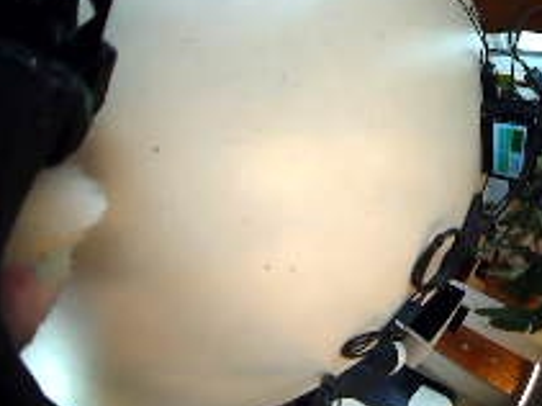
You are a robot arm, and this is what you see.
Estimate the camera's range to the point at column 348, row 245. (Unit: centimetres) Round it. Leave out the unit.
11
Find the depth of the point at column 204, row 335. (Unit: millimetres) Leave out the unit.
94
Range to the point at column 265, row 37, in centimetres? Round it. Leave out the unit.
6
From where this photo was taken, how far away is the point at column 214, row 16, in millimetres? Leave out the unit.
52
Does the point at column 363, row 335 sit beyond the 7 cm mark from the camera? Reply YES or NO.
YES
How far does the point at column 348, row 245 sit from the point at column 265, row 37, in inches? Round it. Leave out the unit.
5
